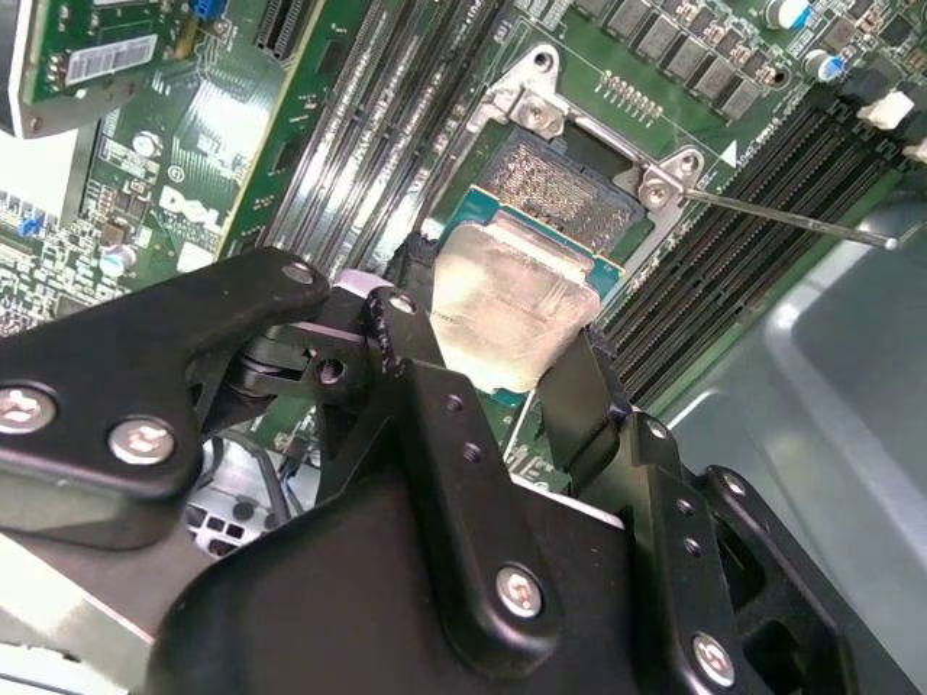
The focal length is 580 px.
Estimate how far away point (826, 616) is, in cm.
8.8
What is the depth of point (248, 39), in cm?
16.2
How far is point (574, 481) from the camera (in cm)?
12.6
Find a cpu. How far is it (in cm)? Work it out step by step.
Pixel: (512, 290)
Opposite edges: (436, 257), (569, 340)
Apparent size = √((569 − 436)² + (340 − 257)²) = 157 px
Actual size ≈ 4.2 cm
Depth = focal length × actual size / apparent size = 580 × 4.2 / 157 = 15.5 cm
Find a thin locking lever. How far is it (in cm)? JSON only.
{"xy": [782, 217], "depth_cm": 14.1}
